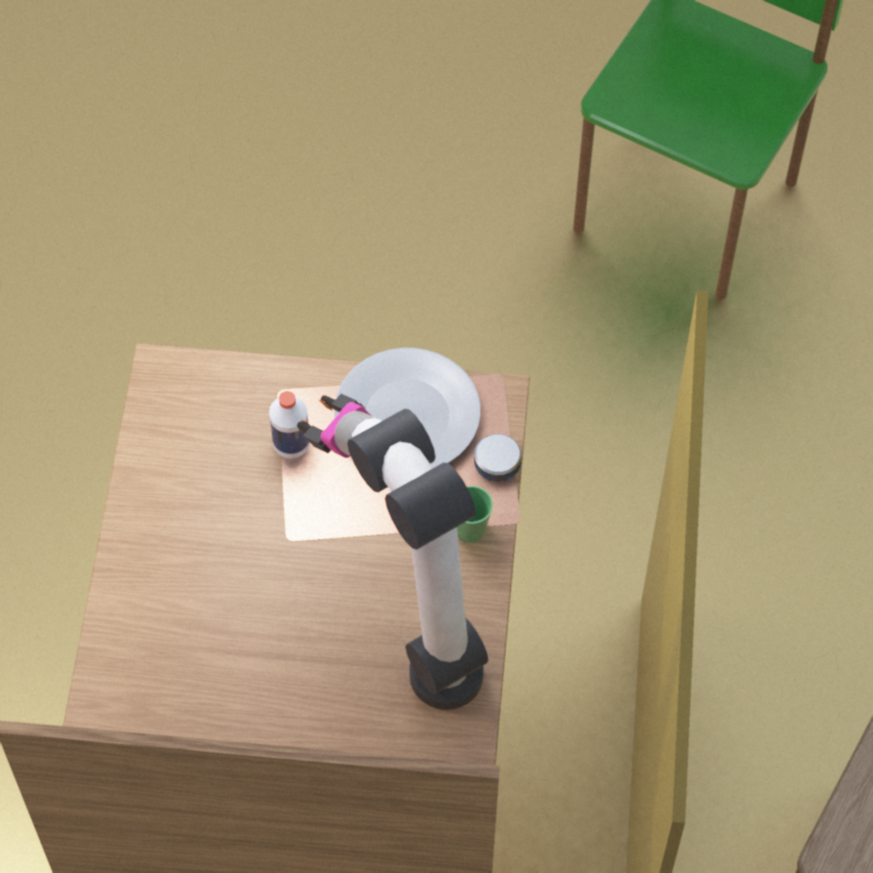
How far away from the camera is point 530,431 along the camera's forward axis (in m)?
5.283

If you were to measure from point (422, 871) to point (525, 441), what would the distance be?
5.305 ft

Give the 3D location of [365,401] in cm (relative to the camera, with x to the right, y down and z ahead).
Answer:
(-13.0, -6.5, 426.7)

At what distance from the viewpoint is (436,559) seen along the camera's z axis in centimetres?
361.6

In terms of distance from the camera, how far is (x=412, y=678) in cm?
395.5

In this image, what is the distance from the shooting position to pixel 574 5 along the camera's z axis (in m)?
5.924

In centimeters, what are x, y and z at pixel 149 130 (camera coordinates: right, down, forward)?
(-70.4, -75.1, 571.5)

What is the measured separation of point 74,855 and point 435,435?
0.983 meters

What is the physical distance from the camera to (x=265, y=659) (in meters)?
4.009

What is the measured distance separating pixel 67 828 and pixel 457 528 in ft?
2.780

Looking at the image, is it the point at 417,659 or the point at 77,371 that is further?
the point at 77,371

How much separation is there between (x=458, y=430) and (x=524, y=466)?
102.3cm

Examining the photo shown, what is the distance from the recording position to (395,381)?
4.290 m

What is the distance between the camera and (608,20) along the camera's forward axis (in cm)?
589.9

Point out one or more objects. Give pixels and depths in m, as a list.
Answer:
- can [498,457]: 4.173 m

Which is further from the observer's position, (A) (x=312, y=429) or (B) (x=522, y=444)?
(B) (x=522, y=444)

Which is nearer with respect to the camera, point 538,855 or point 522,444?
point 522,444

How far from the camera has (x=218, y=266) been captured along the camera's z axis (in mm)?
5510
